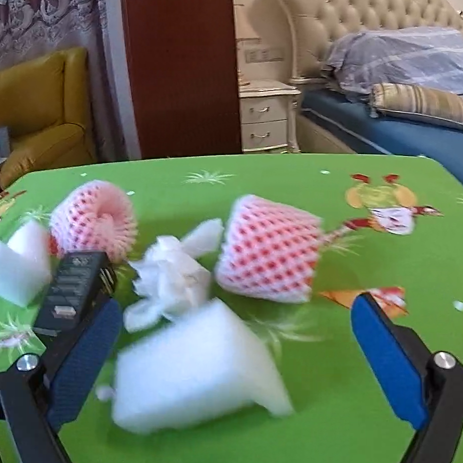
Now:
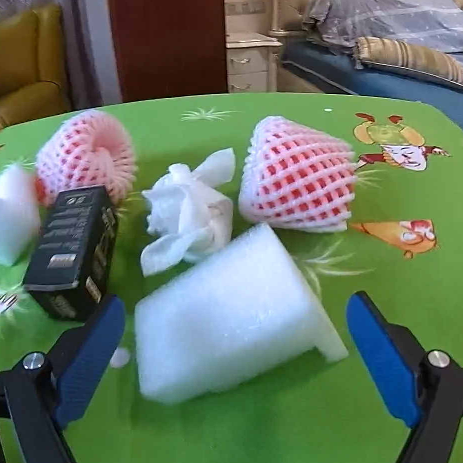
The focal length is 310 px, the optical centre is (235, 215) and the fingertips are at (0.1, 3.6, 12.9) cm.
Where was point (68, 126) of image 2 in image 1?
[77, 195]
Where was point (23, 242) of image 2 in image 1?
[35, 289]
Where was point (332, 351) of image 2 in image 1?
[277, 408]
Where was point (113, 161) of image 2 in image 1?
[115, 227]
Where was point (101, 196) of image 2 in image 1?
[100, 260]
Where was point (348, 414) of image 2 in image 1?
[287, 462]
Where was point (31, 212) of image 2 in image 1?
[43, 265]
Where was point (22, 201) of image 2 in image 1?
[36, 255]
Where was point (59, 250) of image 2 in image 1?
[63, 303]
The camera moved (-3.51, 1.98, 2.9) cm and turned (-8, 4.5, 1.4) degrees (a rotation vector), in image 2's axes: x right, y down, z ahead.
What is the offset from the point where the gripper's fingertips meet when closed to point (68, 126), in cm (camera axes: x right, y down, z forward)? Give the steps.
Same point in image 1: (77, 195)
Lens distortion: too large to triangulate
Depth ≈ 20.5 cm
Right of the camera ≈ -12.8 cm
Down from the camera ≈ -6.8 cm
From the fingertips = (right, down, depth) - fingertips = (-12.8, -6.8, 20.5) - (0.1, 3.6, 12.9) = (-12.9, -10.4, 7.6) cm
Would closing now pinch that exact spot? no
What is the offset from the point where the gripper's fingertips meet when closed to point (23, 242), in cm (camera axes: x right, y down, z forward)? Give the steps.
Same point in image 1: (35, 289)
Lens distortion: too large to triangulate
Depth ≈ 19.6 cm
Right of the camera ≈ -16.3 cm
Down from the camera ≈ 2.0 cm
From the fingertips = (right, down, depth) - fingertips = (-16.3, 2.0, 19.6) - (0.1, 3.6, 12.9) = (-16.4, -1.6, 6.7) cm
Would closing now pinch that exact spot? no
